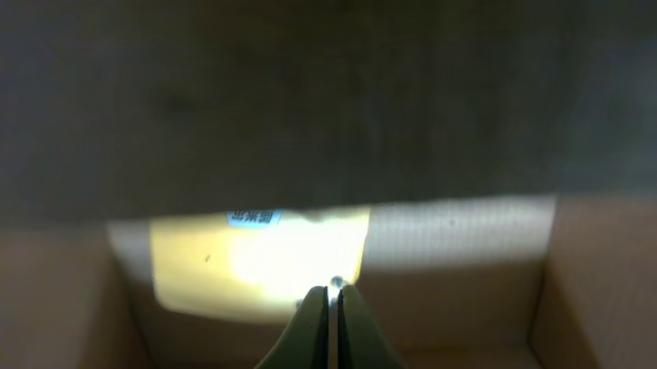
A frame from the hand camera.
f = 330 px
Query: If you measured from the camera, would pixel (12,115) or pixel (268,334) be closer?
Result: Pixel (12,115).
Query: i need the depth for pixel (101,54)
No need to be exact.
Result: 11cm.
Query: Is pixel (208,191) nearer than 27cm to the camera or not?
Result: Yes.
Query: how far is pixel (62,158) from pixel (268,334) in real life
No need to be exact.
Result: 11cm.
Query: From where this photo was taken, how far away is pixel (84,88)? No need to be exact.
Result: 11cm.
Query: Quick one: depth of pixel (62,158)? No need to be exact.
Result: 12cm.
